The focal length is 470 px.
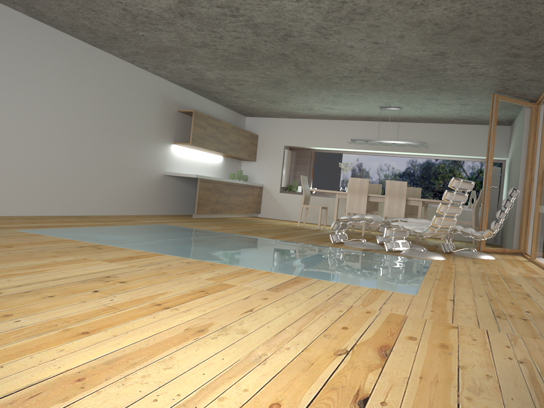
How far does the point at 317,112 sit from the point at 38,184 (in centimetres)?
596

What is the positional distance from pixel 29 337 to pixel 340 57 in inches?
210

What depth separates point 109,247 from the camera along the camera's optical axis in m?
3.94

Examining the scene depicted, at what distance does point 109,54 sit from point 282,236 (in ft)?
12.4

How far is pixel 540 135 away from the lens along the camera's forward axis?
7.50 metres

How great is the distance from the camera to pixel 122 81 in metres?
7.43

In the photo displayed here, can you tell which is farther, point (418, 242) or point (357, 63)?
point (418, 242)

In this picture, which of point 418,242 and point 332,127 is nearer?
point 418,242

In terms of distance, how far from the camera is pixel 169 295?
2.43m

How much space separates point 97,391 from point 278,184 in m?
10.2

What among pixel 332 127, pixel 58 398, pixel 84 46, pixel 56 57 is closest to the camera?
pixel 58 398

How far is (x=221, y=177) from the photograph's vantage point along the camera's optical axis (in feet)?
35.6

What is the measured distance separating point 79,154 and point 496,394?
636 cm

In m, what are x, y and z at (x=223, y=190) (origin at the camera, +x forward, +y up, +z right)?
(9.60, -0.02, -0.98)

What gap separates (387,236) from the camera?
588cm

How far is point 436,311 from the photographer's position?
268 centimetres

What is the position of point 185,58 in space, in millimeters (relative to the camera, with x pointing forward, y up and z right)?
(6933, 1939, -1279)

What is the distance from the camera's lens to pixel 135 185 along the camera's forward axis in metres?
7.94

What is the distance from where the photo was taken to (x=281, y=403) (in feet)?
4.26

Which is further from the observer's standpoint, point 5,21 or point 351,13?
point 5,21

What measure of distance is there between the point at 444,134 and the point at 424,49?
4.94 meters

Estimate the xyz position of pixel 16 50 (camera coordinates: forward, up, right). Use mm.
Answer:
(5636, 1672, -3055)

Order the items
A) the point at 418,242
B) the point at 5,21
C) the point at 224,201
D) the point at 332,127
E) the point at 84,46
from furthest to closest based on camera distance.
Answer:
the point at 332,127 → the point at 224,201 → the point at 418,242 → the point at 84,46 → the point at 5,21
